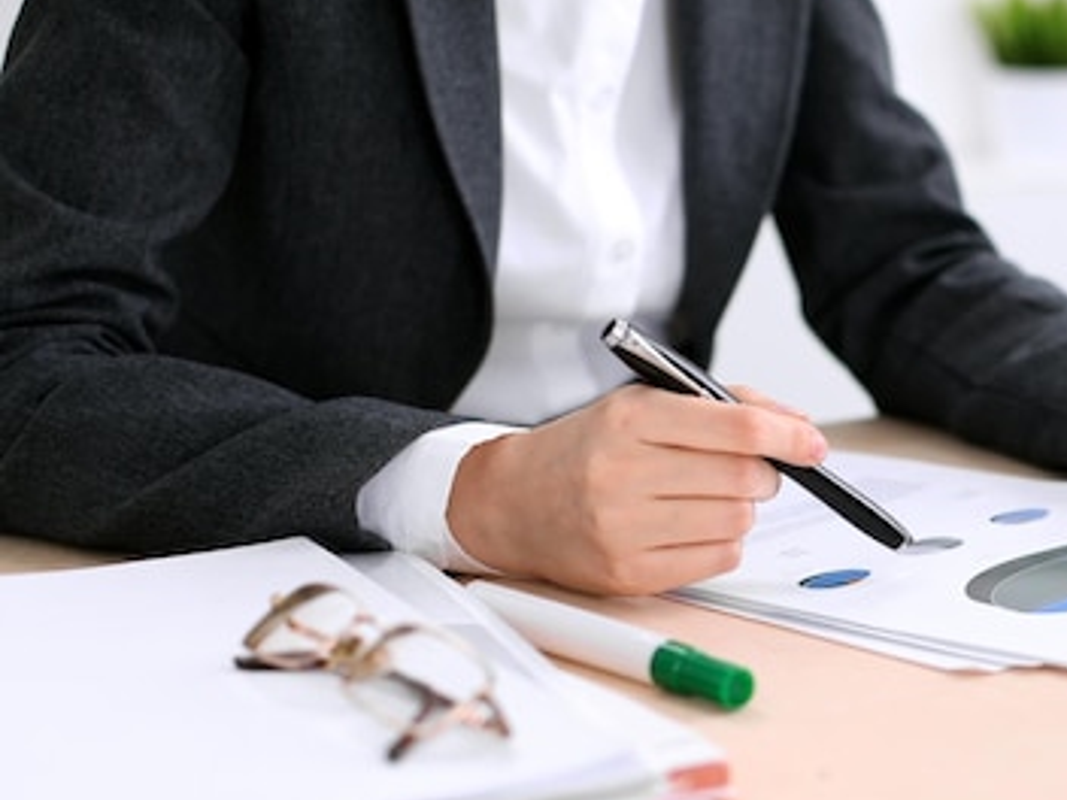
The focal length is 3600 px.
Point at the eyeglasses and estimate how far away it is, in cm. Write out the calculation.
Position in the image: (380, 665)
Edge pixels: (259, 619), (504, 716)
Size in pixels = sqrt((504 - 259)^2 + (716 - 619)^2) = 264 px
Real size: about 9.9 cm
Depth = focal length * real size / size in pixels = 3600 * 9.9 / 264 = 135.0 cm
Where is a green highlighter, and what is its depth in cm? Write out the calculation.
Position in the image: (616, 646)
Edge pixels: (468, 589), (750, 695)
Size in pixels = sqrt((750 - 468)^2 + (695 - 589)^2) = 301 px
Real size: about 11.9 cm
Depth = focal length * real size / size in pixels = 3600 * 11.9 / 301 = 142.3 cm
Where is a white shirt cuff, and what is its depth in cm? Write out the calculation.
Position in the image: (422, 495)
Edge pixels: (398, 550), (459, 425)
Size in pixels = sqrt((459 - 398)^2 + (550 - 425)^2) = 139 px
Real size: about 6.0 cm
Depth = focal length * real size / size in pixels = 3600 * 6.0 / 139 = 155.4 cm
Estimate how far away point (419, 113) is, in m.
1.808
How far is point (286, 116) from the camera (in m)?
1.796
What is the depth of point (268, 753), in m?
1.278
